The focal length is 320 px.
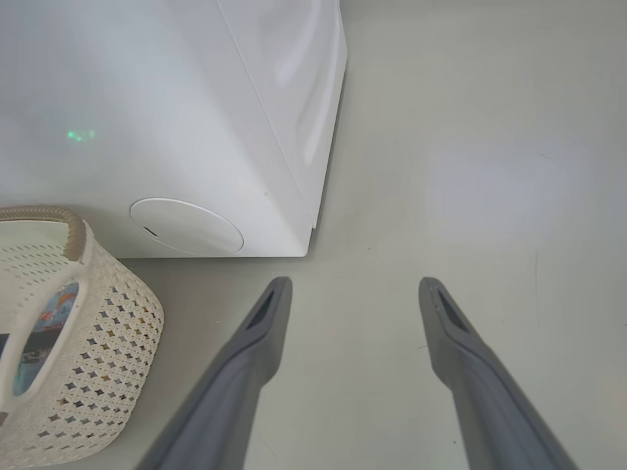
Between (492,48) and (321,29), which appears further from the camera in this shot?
(492,48)

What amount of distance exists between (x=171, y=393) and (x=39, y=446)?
0.339 ft

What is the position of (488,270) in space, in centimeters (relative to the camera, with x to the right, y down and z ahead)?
(17.2, 3.5, 29.8)

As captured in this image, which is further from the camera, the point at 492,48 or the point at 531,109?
the point at 492,48

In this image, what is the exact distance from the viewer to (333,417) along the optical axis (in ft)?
0.876

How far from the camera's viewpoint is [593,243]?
0.283 metres

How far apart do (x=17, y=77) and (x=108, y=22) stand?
0.083 metres

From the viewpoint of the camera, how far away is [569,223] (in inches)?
11.83

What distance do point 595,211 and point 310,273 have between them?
1.002 feet

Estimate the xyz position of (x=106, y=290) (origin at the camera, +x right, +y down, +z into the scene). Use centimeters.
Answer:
(-17.5, 4.7, 28.6)

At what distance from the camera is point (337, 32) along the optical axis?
490 millimetres

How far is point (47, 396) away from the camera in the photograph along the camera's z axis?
23.3 cm

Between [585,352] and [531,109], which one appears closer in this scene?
[585,352]

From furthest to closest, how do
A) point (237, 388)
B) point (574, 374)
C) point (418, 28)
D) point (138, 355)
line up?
1. point (418, 28)
2. point (138, 355)
3. point (574, 374)
4. point (237, 388)

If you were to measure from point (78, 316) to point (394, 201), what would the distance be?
0.319m

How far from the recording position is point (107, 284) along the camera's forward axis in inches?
11.35

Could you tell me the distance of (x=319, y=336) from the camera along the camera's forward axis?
0.310 m

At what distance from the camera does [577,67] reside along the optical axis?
0.426m

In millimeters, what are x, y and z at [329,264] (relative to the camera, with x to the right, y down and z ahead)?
(18, 32, 352)

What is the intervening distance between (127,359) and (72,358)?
57 millimetres

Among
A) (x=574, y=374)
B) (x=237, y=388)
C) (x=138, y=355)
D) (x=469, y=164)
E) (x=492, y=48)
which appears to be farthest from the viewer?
(x=492, y=48)

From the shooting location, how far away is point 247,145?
0.223m

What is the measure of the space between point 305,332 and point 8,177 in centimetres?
29.3
